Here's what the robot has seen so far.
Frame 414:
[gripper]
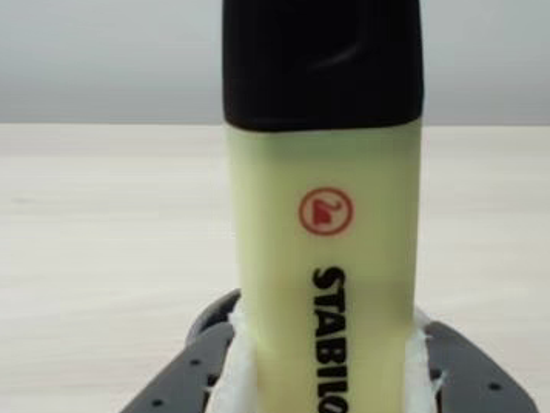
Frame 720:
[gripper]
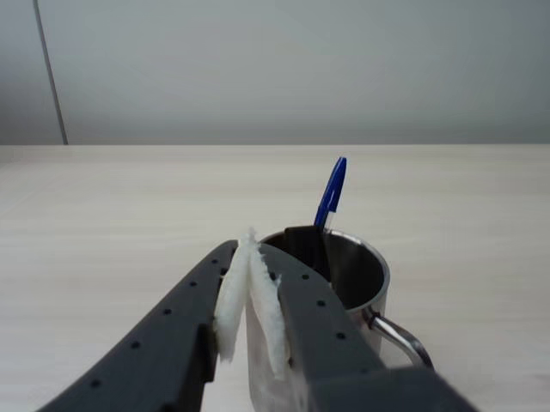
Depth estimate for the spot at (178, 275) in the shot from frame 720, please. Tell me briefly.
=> That's 37.1 cm.
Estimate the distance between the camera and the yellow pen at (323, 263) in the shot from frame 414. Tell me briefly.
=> It's 10.2 cm away.
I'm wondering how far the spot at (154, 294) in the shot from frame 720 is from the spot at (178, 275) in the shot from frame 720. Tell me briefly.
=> Around 3.8 cm.
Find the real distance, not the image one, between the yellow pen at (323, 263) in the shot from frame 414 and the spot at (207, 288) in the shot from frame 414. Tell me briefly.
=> 31.3 cm
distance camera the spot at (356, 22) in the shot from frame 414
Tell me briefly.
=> The depth is 9.1 cm.
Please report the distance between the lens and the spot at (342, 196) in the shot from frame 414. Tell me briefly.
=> 9.8 cm or so.
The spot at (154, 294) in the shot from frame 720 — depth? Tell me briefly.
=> Its depth is about 34.6 cm.
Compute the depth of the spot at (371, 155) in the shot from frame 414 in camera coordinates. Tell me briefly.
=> 9.7 cm or so.
